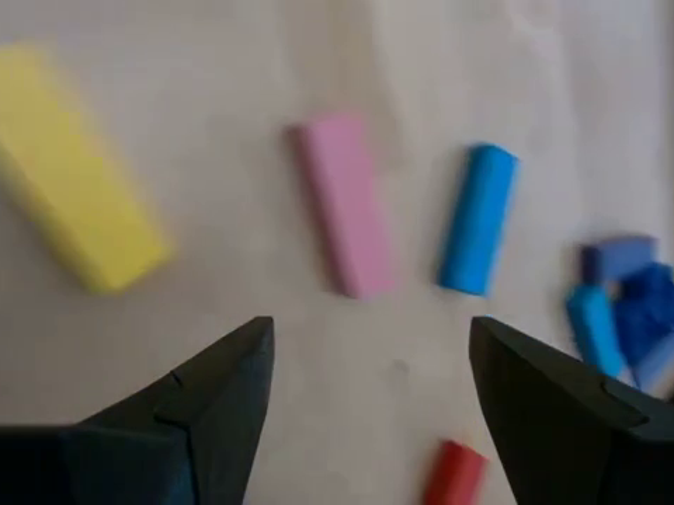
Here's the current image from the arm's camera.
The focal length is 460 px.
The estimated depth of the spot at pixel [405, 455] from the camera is 9.3 inches.
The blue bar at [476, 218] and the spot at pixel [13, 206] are 7.5 inches apart.
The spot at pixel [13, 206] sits 5.3 inches from the camera.
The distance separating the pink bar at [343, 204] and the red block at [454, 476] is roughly 6.3 inches.
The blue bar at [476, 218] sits 8.9 inches from the camera.
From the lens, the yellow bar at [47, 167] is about 5.0 inches away.
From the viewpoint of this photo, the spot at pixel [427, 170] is 8.9 inches away.
